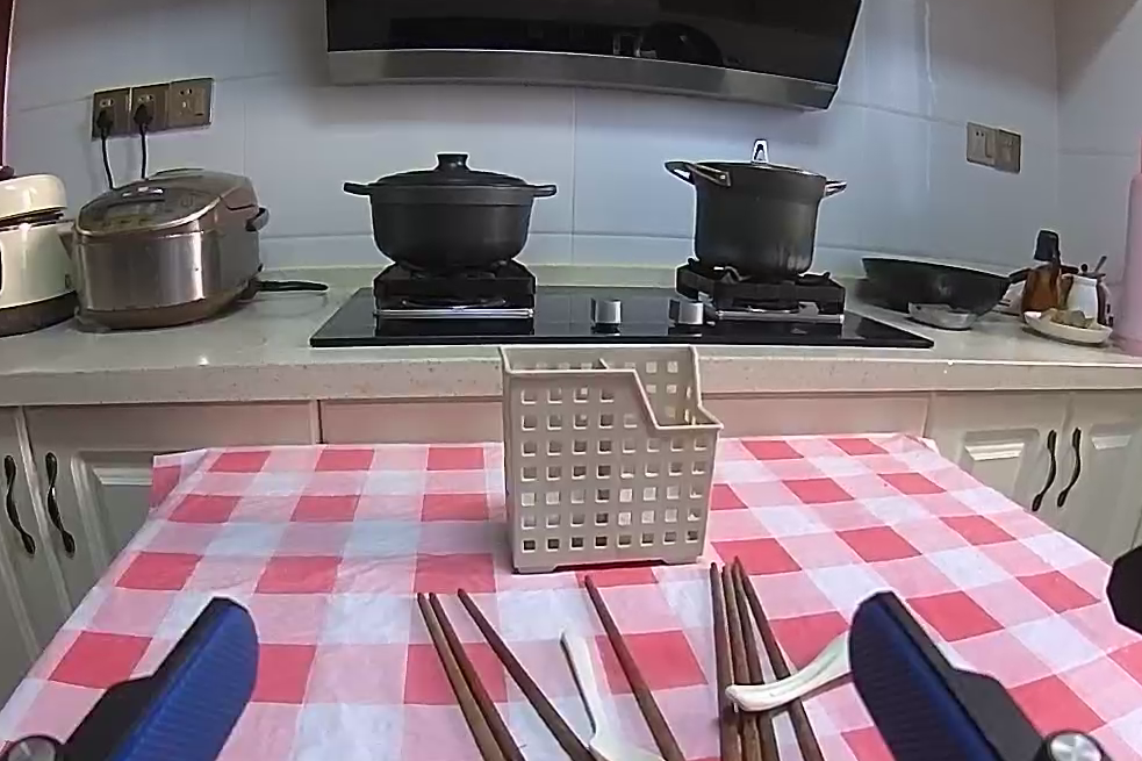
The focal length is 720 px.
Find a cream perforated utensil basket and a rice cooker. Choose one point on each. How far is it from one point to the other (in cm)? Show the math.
Cream perforated utensil basket: pixel (612, 443), depth ~ 48.0 cm
Rice cooker: pixel (6, 270), depth ~ 82.0 cm
Offset in the image plane ~ 87.8 cm
Depth offset = 82.0 - 48.0 = 34.0 cm
Total distance = sqrt(offset in the image plane**2 + depth offset**2) = sqrt(87.8**2 + 34.0**2) = 94.2 cm
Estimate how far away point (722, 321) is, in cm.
97.4
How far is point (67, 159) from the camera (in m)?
1.11
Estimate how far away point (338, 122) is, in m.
1.19
